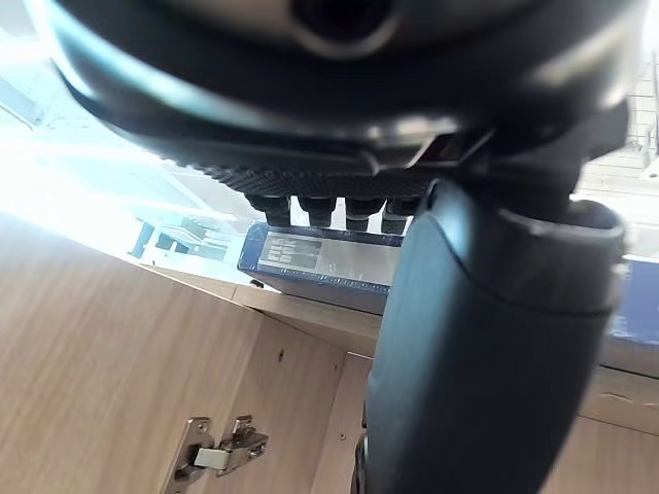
**Question:** At what distance from the camera does the surface at 340,269 appear? Give it in m. Answer in a sentence.
**Answer:** The surface at 340,269 has a depth from the camera of 0.153 metres.

**Question:** Camera distance of the surface at 131,422? Give it in m. Answer in a sentence.
**Answer:** In camera coordinates, the surface at 131,422 has a depth of 0.170 metres.

**Question:** Looking at this photo, is the surface at 512,231 farther from the camera than the surface at 632,378?
**Answer:** no

**Question:** What distance is the surface at 631,341 from the camera at? Give it in m. Answer in a sentence.
**Answer:** In this image, the depth of the surface at 631,341 is roughly 0.126 metres.

**Question:** Which one is closer to the lens, the surface at 18,356 or the surface at 120,19, in this image? Answer in a sentence.
**Answer:** Between the surface at 18,356 and the surface at 120,19, the lens is nearest to the surface at 120,19.

